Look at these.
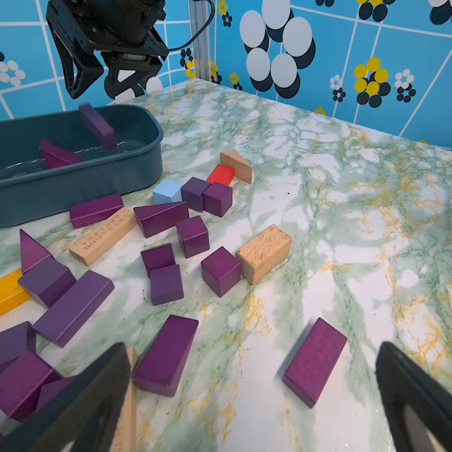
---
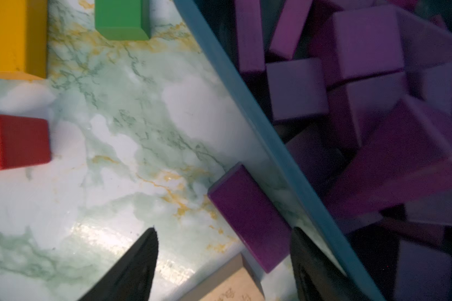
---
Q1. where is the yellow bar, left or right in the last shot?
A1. left

